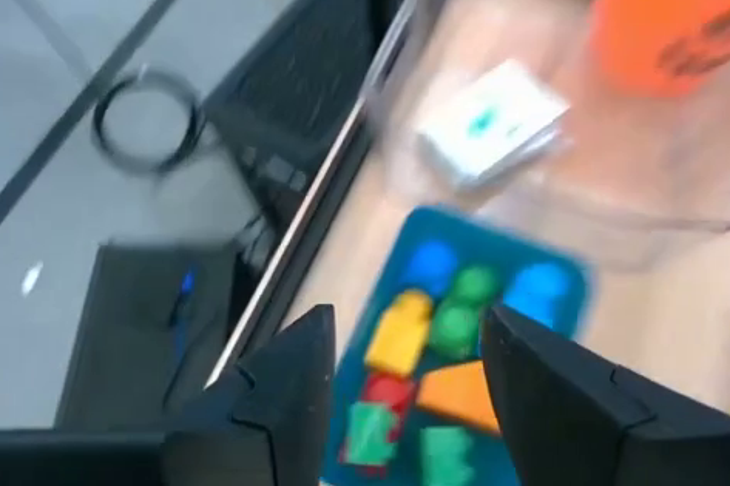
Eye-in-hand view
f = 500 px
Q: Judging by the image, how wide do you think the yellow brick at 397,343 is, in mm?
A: 32 mm.
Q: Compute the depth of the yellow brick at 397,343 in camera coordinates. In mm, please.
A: 337 mm.
